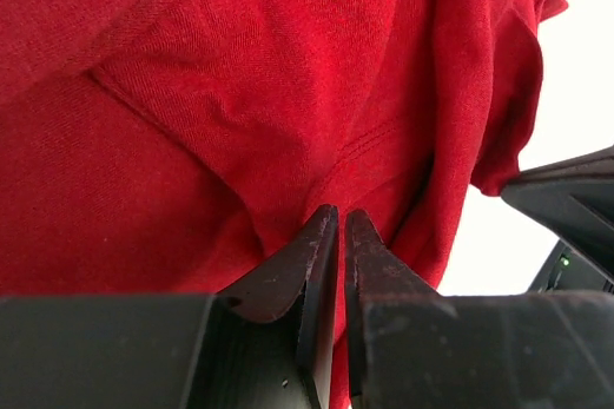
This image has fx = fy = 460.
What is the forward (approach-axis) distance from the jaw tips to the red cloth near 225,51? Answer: About 0.014 meters.
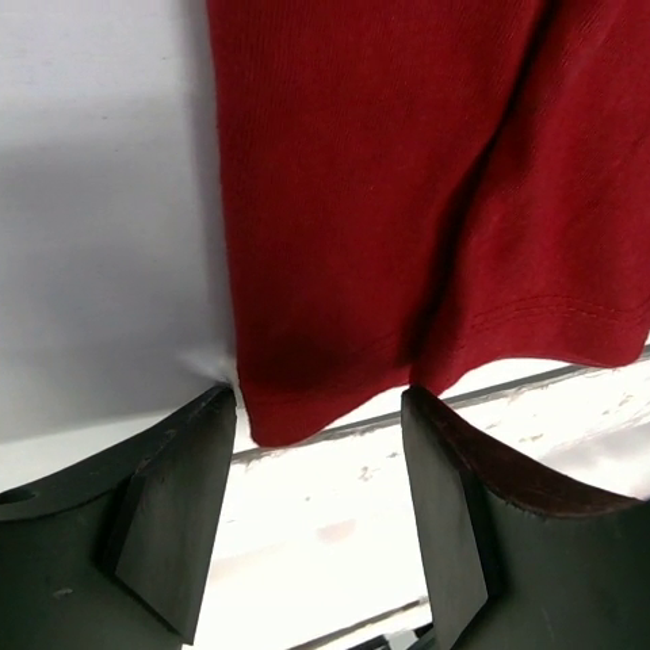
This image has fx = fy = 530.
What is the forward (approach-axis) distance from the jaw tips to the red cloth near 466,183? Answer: About 0.015 meters.
